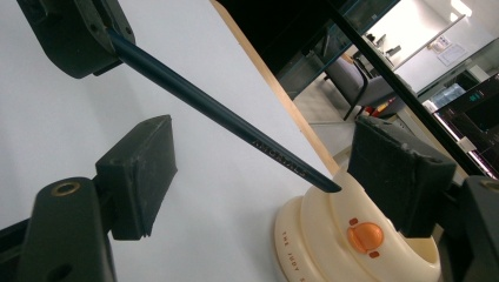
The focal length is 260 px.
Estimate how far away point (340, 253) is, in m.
0.18
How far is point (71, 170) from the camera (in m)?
0.16
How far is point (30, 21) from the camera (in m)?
0.09
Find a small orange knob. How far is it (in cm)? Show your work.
Pixel: (366, 233)
Opposite edges: (351, 243), (382, 231)
Size in the image = sqrt((382 - 351)**2 + (243 - 231)**2) = 33 px
Physical size ~ 2.0 cm
Distance = focal length * physical size / size in the image = 260 * 2.0 / 33 = 15.8 cm
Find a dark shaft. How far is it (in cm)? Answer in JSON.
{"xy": [132, 55], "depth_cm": 9.6}
